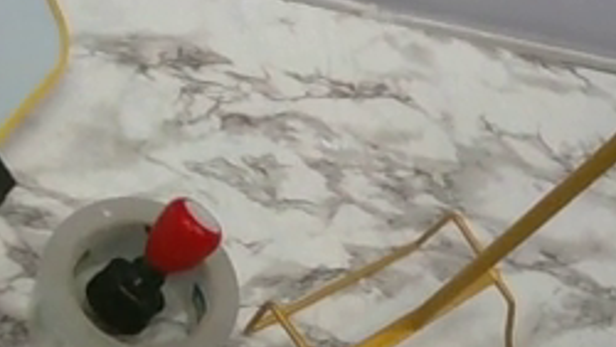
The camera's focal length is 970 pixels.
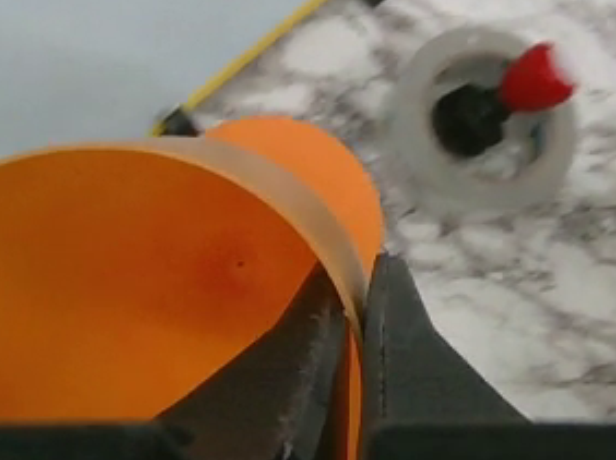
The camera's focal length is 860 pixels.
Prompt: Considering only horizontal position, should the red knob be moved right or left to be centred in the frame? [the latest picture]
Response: left

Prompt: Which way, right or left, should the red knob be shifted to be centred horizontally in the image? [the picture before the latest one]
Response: right

